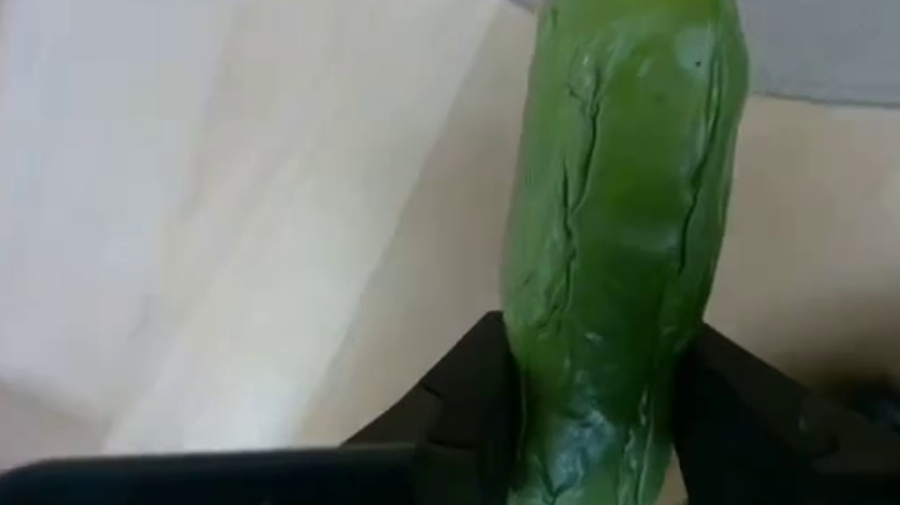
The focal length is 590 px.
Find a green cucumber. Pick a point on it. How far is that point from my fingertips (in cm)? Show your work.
Where the fingertips would meet: at (594, 353), depth ≈ 11.0 cm
Green cucumber: at (617, 227), depth ≈ 7.8 cm
Forward = object depth − fingertip depth = 7.8 − 11.0 = -3.2 cm
Right of the fingertips ≈ 0.0 cm
Down from the fingertips ≈ -2.2 cm
Straight-line distance = √(forward² + right² + down²) = √((-3.2)² + 0.0² + (-2.2)²) = 3.9 cm
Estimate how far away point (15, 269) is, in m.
0.15
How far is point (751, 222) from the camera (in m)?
0.14
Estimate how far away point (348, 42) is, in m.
0.13
